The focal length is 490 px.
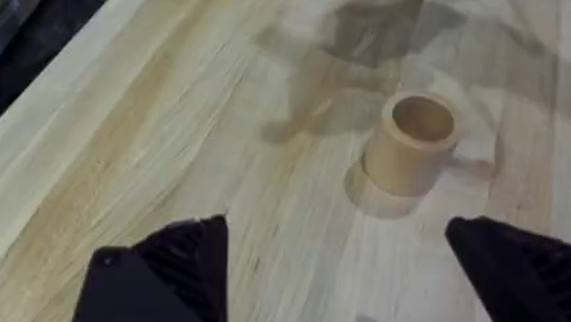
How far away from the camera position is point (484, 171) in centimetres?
41.5

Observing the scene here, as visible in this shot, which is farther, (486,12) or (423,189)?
(486,12)

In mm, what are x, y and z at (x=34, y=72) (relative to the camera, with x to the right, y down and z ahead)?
(-825, -291, 1532)

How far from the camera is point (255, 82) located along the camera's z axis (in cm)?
45.8

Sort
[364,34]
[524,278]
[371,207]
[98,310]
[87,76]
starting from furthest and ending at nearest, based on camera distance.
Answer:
[364,34] → [87,76] → [371,207] → [524,278] → [98,310]

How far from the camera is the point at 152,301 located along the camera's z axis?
11.7 centimetres

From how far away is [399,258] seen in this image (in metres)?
0.358

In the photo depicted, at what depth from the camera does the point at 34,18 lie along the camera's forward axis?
1.685 m

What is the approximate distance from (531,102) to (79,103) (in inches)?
16.02

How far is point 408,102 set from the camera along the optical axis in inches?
14.92

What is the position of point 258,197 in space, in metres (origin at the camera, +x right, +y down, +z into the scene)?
(-0.022, 0.028, 0.380)

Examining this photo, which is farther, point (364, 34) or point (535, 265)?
point (364, 34)

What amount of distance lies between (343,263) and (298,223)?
0.045 metres

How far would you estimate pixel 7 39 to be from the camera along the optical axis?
1525mm

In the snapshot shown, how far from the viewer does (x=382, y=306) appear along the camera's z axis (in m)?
0.335

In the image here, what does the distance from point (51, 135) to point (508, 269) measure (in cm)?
36.8

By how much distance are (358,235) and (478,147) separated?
140mm

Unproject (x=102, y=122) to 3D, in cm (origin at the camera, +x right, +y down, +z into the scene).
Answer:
(-16.1, -3.4, 41.3)

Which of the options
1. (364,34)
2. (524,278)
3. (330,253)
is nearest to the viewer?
(524,278)

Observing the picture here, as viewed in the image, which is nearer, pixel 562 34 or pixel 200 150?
pixel 200 150

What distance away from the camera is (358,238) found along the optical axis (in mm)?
365

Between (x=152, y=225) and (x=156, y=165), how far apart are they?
0.057 metres

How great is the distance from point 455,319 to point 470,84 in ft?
0.764
